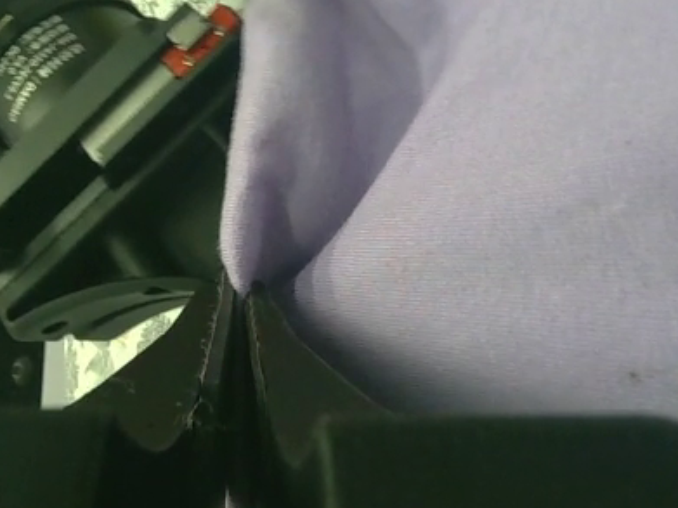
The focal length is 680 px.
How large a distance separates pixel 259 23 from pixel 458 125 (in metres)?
0.05

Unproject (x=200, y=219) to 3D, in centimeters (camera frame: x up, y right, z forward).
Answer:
(0.9, -3.6, 17.6)

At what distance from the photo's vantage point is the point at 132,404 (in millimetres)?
77

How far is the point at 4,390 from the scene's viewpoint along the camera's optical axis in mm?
212

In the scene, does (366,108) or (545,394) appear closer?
(545,394)

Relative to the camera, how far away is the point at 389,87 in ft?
0.54

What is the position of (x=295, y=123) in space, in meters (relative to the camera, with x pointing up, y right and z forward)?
(0.030, -0.010, 0.155)

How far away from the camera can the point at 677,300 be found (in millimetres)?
117

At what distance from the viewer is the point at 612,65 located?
12.9 cm

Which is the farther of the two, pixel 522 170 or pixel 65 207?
pixel 65 207

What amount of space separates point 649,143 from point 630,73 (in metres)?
0.01

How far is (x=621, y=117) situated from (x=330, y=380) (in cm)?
7.3

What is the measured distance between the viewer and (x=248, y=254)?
0.467 feet

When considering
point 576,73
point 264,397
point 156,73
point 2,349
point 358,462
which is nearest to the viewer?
point 358,462

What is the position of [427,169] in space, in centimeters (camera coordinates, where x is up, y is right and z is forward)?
(1.9, 1.9, 15.6)

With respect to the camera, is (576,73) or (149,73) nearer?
(576,73)

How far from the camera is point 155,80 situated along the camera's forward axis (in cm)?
15.9

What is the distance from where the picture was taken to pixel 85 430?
0.125ft

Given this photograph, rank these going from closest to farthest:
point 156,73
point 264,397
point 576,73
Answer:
1. point 264,397
2. point 576,73
3. point 156,73

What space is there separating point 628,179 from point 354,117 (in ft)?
0.21

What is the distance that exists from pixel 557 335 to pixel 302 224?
0.190 feet

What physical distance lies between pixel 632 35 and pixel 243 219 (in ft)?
0.27

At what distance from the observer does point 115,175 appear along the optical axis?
0.534 ft
